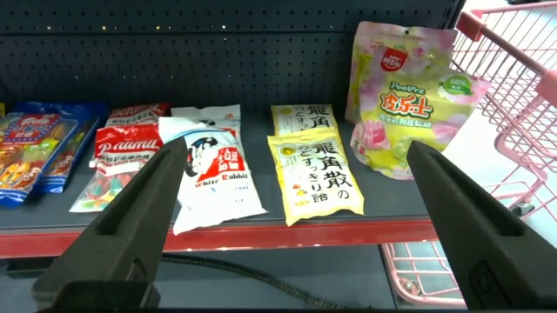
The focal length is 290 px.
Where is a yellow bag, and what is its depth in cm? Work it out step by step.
Position in the image: (319, 189)
Edge pixels: (279, 183), (348, 168)
Apparent size = √((348 − 279)² + (183 − 168)²) = 71 px
True size ≈ 11.3 cm
Distance from the camera = focal length × true size / apparent size = 290 × 11.3 / 71 = 46.2 cm
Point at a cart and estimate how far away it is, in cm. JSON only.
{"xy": [506, 46], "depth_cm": 38.7}
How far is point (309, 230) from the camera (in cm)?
41.0
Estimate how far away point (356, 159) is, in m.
0.50
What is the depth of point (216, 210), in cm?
39.5
